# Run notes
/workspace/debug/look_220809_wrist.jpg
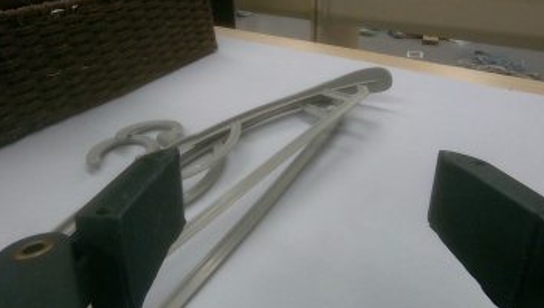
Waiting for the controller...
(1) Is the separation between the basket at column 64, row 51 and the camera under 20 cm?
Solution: no
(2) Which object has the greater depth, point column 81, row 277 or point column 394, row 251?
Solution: Point column 394, row 251 lies farther out.
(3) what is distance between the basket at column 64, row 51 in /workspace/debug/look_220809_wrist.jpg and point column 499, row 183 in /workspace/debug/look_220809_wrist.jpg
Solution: Approximately 42.0 cm.
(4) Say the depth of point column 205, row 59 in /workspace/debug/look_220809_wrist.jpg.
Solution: It's 51.5 cm away.
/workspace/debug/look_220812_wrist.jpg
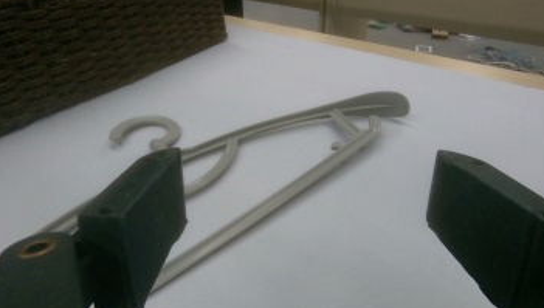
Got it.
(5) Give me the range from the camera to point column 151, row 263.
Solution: I'd estimate 7.5 cm.
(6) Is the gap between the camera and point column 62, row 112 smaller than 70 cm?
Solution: yes
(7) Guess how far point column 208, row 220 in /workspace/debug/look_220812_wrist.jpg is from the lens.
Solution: It's roughly 24.3 cm from the lens.
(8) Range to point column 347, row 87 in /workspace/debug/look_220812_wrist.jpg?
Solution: It's 38.9 cm away.
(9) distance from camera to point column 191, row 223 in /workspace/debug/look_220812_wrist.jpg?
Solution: Around 24.1 cm.
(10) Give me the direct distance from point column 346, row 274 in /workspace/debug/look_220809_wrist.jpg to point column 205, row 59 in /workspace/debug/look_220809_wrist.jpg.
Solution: It's about 40.4 cm.
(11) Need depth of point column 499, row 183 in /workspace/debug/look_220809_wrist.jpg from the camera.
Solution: Close to 7.9 cm.
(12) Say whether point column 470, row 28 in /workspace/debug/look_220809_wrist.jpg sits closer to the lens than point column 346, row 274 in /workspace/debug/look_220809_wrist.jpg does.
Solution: no
